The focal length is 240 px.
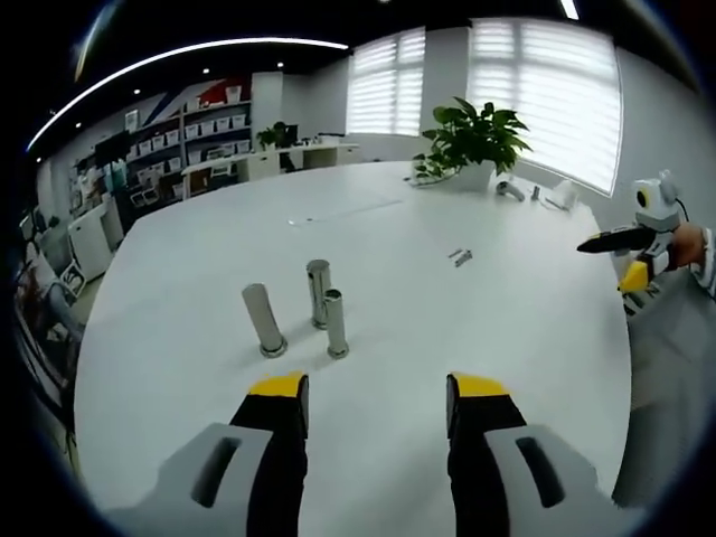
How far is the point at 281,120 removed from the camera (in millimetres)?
4090

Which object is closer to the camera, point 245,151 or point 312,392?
point 312,392

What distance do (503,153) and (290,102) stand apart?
5.257m

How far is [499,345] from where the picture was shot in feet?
0.665

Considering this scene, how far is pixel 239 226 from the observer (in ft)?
1.367

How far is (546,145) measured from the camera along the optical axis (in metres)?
1.567

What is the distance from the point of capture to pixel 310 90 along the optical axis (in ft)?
13.253

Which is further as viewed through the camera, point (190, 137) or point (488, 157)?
point (190, 137)

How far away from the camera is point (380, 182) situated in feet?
2.482

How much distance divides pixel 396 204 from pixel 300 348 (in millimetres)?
443

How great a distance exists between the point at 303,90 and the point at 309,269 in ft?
19.314

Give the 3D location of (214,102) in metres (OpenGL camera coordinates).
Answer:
(-3.158, 3.392, -2.949)

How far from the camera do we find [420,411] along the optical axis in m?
0.150

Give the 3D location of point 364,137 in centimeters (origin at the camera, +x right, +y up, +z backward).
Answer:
(-14.8, 222.8, -342.1)

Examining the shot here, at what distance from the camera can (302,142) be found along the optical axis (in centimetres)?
321.5

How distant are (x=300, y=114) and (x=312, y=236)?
17.974 feet

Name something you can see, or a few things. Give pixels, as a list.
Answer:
- pins (319, 293)

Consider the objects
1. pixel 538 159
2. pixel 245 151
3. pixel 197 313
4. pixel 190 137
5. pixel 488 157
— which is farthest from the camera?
pixel 245 151
